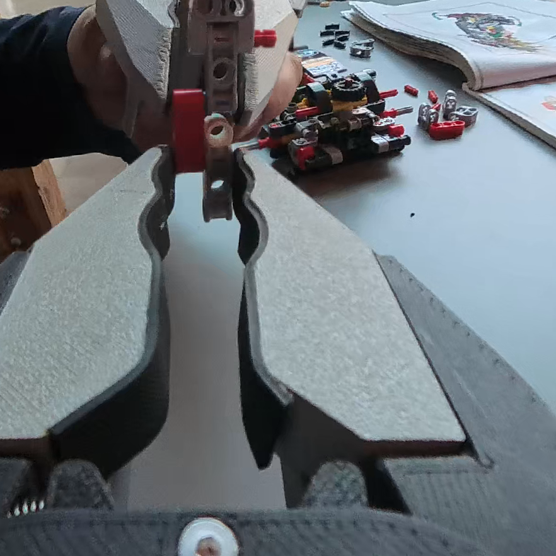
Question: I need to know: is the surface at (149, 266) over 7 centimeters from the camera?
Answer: Yes.

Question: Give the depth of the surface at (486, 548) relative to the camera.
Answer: About 6.3 centimeters.

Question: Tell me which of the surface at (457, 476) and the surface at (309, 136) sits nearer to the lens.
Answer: The surface at (457, 476).

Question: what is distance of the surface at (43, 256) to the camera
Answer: About 8.9 centimeters.

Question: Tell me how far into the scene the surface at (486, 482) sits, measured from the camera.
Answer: About 6.8 centimeters.

